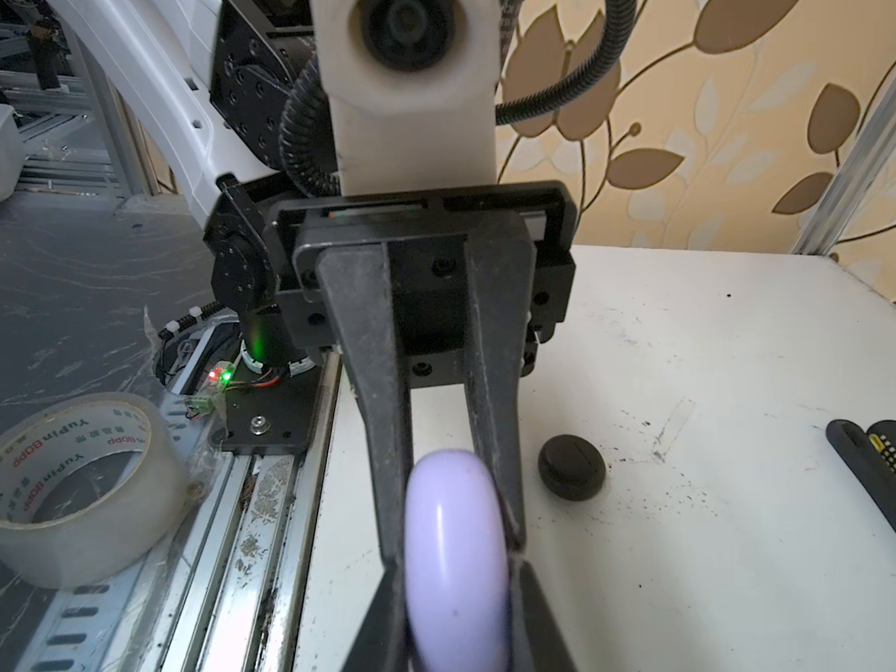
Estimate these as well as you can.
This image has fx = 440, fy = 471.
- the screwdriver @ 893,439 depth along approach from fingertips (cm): 22.6
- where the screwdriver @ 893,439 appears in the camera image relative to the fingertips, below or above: above
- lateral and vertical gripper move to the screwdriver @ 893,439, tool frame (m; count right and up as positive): [0.356, -0.137]
